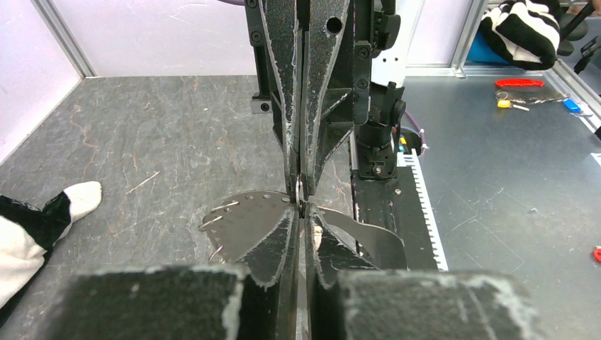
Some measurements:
**Question:** How far does the camera sit from point (102, 125)? In mm, please.
**Answer:** 691 mm

**Question:** Estimate, in the real 3D scene, the distance from point (529, 248) to point (119, 256). In mm, please.
**Answer:** 632 mm

**Question:** Please compare point (289, 258) and point (280, 136) and say which is nearer to the camera.
**Answer:** point (289, 258)

**Question:** which is nearer, point (302, 25) or point (119, 256)
**Answer:** point (302, 25)

